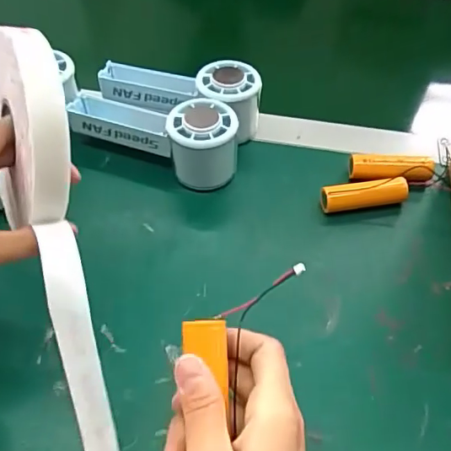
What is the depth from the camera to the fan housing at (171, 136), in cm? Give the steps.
Edge pixels: (70, 129), (238, 140)
Actual span parallel to the image plane ≈ 14.7 cm
Span in the image = √((238 − 70)² + (140 − 129)²) = 168 px
Focal length ≈ 500 px
Distance from the camera = focal length × actual span / span in the image = 500 × 14.7 / 168 = 43.8 cm
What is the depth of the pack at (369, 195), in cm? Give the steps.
Edge pixels: (320, 201), (408, 189)
Actual span parallel to the image plane ≈ 7.5 cm
Span in the image = √((408 − 320)² + (201 − 189)²) = 89 px
Distance from the camera = focal length × actual span / span in the image = 500 × 7.5 / 89 = 42.1 cm
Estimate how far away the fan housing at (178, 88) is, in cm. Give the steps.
Edge pixels: (98, 72), (257, 125)
Actual span parallel to the image plane ≈ 16.0 cm
Span in the image = √((257 − 98)² + (125 − 72)²) = 168 px
Distance from the camera = focal length × actual span / span in the image = 500 × 16.0 / 168 = 47.6 cm
